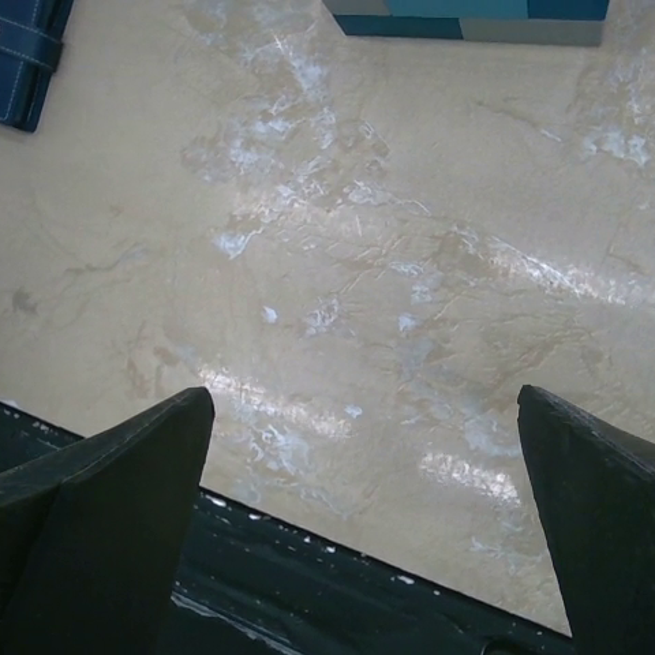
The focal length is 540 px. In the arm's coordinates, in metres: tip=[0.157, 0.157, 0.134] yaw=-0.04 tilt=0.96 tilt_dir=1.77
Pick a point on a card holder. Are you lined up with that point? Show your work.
Card holder: pixel (6, 48)
Spot straight below the gripper: (446, 382)
Error right in the image ≈ -0.262 m
Error up in the image ≈ 0.202 m
Image right, in the arm's axes = (cos(yaw), sin(yaw)) = (cos(-0.04), sin(-0.04)) = (0.999, -0.040)
Image up, in the arm's axes = (-sin(yaw), cos(yaw)) = (0.040, 0.999)
Move = error right × image right + error up × image up = -0.262 × (0.999, -0.040) + 0.202 × (0.040, 0.999) = (-0.254, 0.212) m
New position = tip + move = (0.157, 0.157) + (-0.254, 0.212) = (-0.097, 0.369) m
Length of the move = √((-0.254)² + 0.212²) = 0.331 m
Lined up (within 0.02 m)? 0.331 ≥ 0.02, so no
